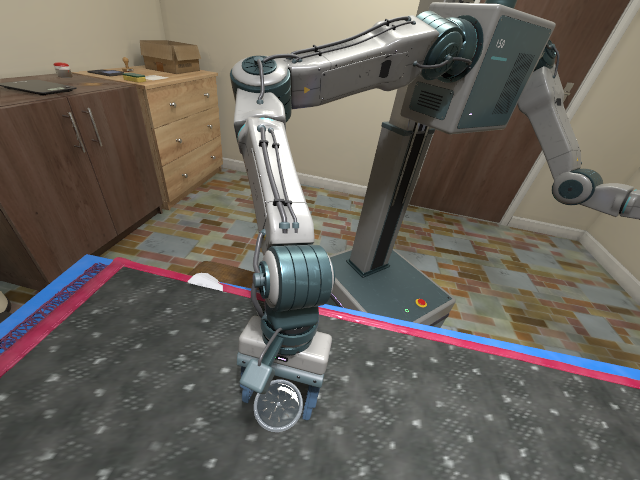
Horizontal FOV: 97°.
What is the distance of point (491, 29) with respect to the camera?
2.021 feet

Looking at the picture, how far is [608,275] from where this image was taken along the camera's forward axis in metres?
2.034

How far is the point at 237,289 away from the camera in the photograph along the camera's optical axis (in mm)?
578

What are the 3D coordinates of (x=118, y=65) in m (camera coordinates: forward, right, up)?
(1.848, -1.311, 1.136)

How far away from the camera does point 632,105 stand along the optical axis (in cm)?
183.9

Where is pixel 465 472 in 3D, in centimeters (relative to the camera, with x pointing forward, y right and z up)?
(37.6, 19.2, -30.7)

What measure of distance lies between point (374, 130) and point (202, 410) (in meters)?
2.234

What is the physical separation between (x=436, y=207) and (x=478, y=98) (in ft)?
6.188

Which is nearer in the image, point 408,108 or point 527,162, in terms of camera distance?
point 408,108

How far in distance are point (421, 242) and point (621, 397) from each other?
1.626 meters

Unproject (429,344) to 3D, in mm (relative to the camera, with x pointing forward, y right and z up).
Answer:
(531, 205, -195)

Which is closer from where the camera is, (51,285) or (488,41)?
(51,285)

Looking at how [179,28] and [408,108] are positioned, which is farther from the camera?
[179,28]

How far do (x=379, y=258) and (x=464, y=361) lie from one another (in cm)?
81.9

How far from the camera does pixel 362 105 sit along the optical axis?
2.162 m

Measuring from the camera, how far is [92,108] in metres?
1.309

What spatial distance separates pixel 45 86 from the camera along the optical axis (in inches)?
47.73

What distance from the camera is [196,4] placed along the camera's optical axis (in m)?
2.016

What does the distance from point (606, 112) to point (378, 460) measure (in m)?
2.629

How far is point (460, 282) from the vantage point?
177.3 cm

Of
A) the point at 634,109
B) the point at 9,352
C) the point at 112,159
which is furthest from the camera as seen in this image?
the point at 634,109

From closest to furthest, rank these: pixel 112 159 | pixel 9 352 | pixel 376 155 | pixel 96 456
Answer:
pixel 96 456 → pixel 9 352 → pixel 376 155 → pixel 112 159

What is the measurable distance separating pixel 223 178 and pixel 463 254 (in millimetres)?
2047
